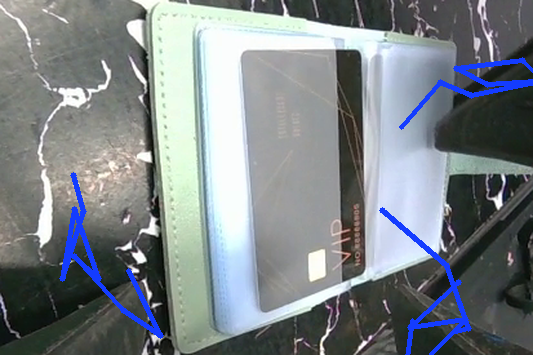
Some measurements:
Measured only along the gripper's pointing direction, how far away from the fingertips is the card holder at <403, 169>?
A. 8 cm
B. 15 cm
A. 8 cm
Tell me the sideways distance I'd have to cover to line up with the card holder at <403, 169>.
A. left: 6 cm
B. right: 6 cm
B. right: 6 cm
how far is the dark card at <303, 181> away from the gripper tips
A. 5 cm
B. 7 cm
A. 5 cm
